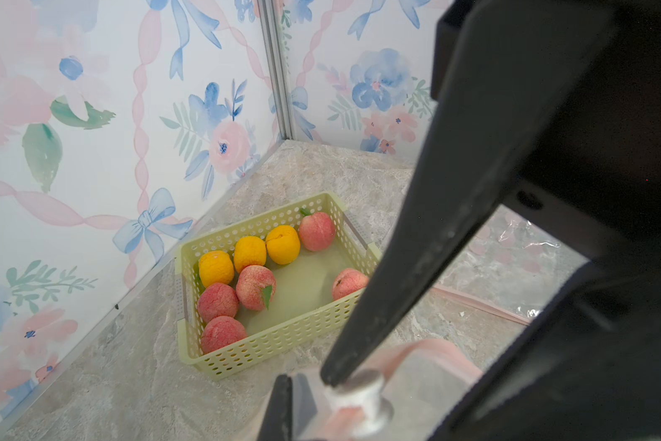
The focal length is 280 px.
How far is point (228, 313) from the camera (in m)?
0.428
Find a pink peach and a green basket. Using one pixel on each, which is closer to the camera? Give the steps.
Pink peach: at (218, 302), depth ≈ 42.2 cm
Green basket: at (302, 297), depth ≈ 46.9 cm
Comparison: 42.2 < 46.9
Closer to the camera: pink peach
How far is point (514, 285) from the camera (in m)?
0.431
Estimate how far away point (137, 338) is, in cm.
46.4
